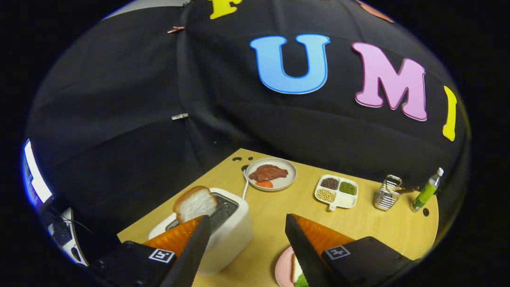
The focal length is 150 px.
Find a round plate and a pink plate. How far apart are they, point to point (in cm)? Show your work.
Round plate: at (287, 181), depth ≈ 58.6 cm
Pink plate: at (283, 268), depth ≈ 25.7 cm
Gap in the image plane ≈ 20.1 cm
Depth gap = 58.6 - 25.7 = 32.9 cm
Straight-line distance = sqrt(gap in the image plane^2 + depth gap^2) = sqrt(20.1^2 + 32.9^2) = 38.6 cm
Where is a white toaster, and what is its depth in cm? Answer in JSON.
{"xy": [231, 237], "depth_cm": 25.1}
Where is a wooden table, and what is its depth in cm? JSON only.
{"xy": [273, 207], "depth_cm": 47.9}
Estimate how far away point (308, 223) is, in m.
0.116
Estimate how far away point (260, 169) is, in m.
0.639
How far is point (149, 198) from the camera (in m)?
0.752
